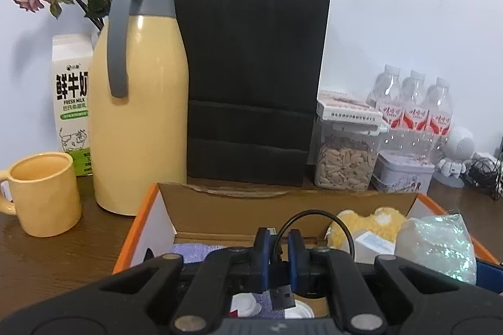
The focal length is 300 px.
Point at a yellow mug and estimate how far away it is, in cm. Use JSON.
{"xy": [42, 184], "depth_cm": 25.6}
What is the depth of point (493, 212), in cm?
48.9
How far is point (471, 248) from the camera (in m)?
0.150
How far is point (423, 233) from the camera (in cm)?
16.5
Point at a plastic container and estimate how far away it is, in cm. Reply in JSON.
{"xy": [349, 147], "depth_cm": 48.6}
